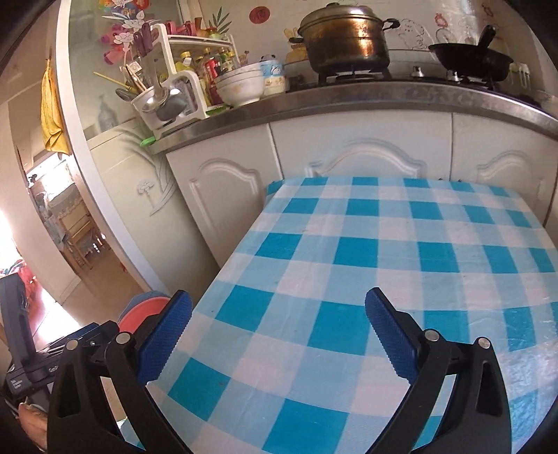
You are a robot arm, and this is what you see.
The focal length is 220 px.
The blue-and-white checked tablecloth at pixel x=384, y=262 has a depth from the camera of 24 cm.
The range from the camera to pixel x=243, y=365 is 18 cm.
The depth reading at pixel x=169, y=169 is 73 cm.
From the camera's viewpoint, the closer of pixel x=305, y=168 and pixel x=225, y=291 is pixel x=225, y=291.
